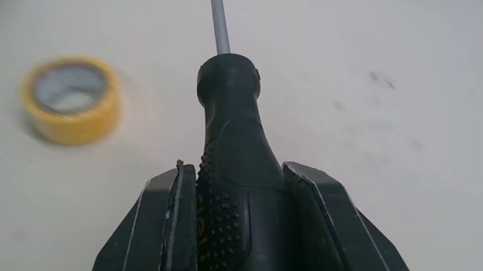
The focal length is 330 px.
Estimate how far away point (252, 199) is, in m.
0.07
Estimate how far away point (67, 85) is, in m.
0.18
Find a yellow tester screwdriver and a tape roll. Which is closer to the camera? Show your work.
Yellow tester screwdriver: pixel (249, 234), depth ≈ 7.1 cm
Tape roll: pixel (70, 93), depth ≈ 17.5 cm
Depths: 7.1 < 17.5
Closer to the camera: yellow tester screwdriver
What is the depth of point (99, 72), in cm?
18.1
